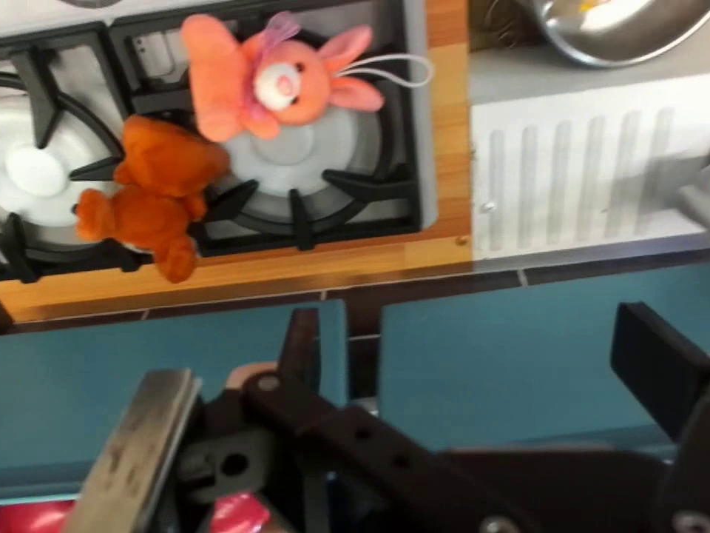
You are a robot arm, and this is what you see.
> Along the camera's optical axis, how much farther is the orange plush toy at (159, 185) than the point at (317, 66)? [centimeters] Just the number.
4.6
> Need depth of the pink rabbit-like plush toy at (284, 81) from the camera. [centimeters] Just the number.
22.9
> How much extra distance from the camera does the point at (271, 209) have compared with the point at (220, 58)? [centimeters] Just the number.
7.9
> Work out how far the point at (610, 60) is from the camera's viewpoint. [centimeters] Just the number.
30.3
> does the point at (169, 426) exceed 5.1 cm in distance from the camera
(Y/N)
Y
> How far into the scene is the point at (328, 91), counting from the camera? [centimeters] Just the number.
24.1
